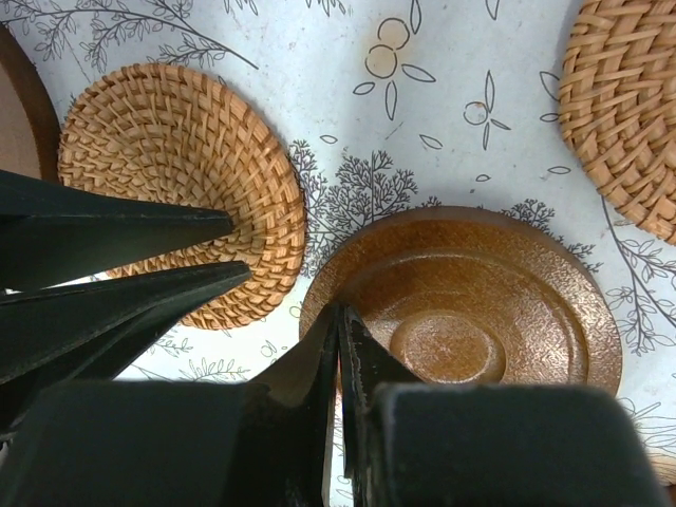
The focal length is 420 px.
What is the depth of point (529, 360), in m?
0.139
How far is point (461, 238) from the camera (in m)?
0.126
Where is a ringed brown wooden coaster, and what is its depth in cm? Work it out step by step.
Location: (470, 295)
Edges: (310, 287), (604, 303)
Apparent size = sqrt((604 - 310)^2 + (303 - 287)^2) = 294 px
Physical size: about 9.3 cm
Distance from the camera = focal length * physical size / apparent size = 420 * 9.3 / 294 = 13.3 cm
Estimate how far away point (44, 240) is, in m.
0.105
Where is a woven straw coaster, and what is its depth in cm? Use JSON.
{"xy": [155, 132], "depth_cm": 14.7}
